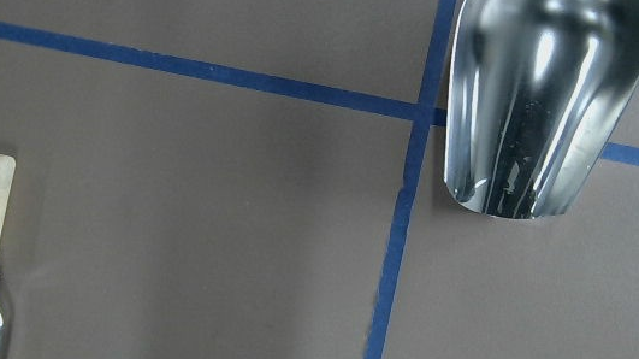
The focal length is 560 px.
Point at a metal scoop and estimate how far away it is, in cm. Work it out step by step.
Pixel: (556, 23)
Opposite edges: (460, 18), (634, 85)
Apparent size = √((634 − 460)² + (85 − 18)²) = 186 px
Physical size ≈ 9.4 cm
Distance = focal length × physical size / apparent size = 560 × 9.4 / 186 = 28.3 cm
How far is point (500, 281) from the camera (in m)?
0.319
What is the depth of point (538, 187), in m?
0.299
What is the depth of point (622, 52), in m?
0.279
